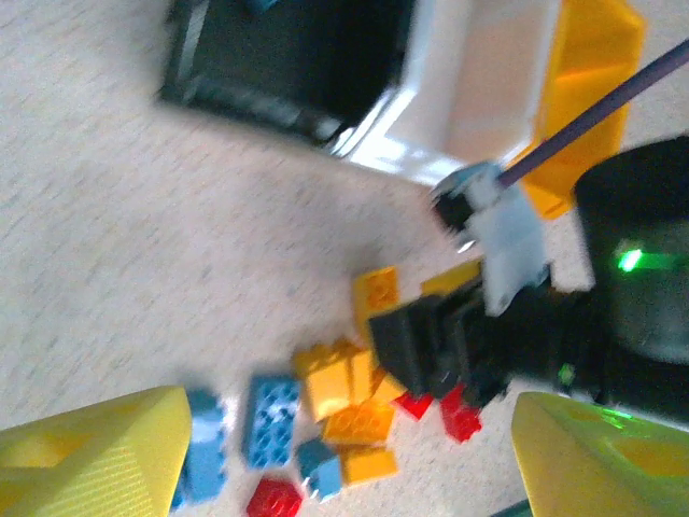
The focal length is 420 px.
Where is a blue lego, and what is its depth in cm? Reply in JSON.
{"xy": [273, 393], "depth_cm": 29.2}
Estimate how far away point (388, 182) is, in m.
0.34
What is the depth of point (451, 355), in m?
0.22
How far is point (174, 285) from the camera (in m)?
0.27
